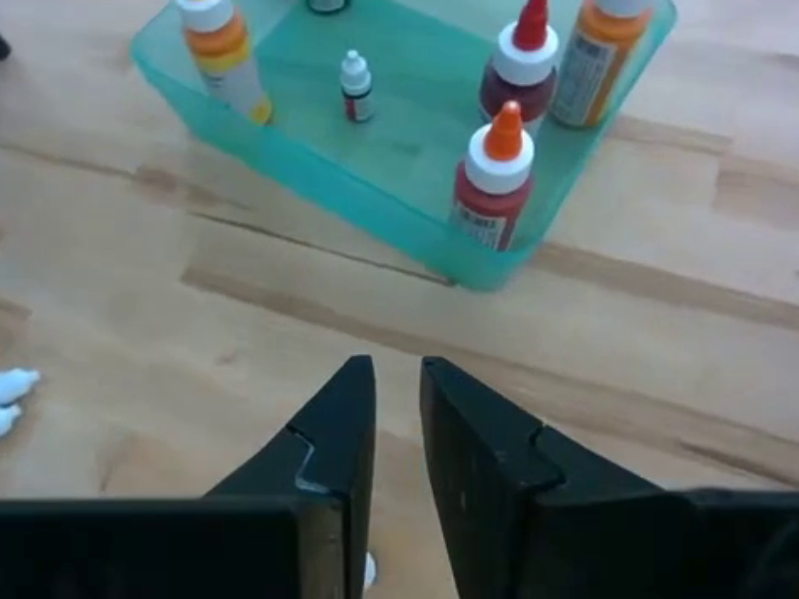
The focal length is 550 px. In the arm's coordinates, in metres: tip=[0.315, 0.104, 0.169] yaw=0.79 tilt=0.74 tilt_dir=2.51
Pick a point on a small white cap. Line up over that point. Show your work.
Small white cap: at (523, 66)
Where the gripper would land: (426, 460)
Gap right in the picture ≈ 0.053 m
Gap up in the picture ≈ 0.162 m
Picture right, in the arm's axes = (cos(yaw), sin(yaw)) = (cos(0.79), sin(0.79)) = (0.704, 0.710)
Picture up, in the arm's axes = (-sin(yaw), cos(yaw)) = (-0.710, 0.704)
Move = gap right * picture right + gap up * picture up = 0.053 * (0.704, 0.710) + 0.162 * (-0.710, 0.704) = (-0.078, 0.152) m
Target = tip + move = (0.315, 0.104) + (-0.078, 0.152) = (0.237, 0.256) m
Distance to move = sqrt((-0.078)^2 + 0.152^2) = 0.171 m
Lined up before moving (within 0.02 m)? 0.171 >= 0.02, so no
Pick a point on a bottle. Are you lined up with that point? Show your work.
Bottle: at (605, 39)
Where the gripper would land: (426, 460)
Gap right in the picture ≈ 0.101 m
Gap up in the picture ≈ 0.198 m
Picture right, in the arm's axes = (cos(yaw), sin(yaw)) = (cos(0.79), sin(0.79)) = (0.704, 0.710)
Picture up, in the arm's axes = (-sin(yaw), cos(yaw)) = (-0.710, 0.704)
Move = gap right * picture right + gap up * picture up = 0.101 * (0.704, 0.710) + 0.198 * (-0.710, 0.704) = (-0.069, 0.211) m
Target = tip + move = (0.315, 0.104) + (-0.069, 0.211) = (0.246, 0.315) m
Distance to move = sqrt((-0.069)^2 + 0.211^2) = 0.222 m
Lined up (within 0.02 m)? 0.222 >= 0.02, so no
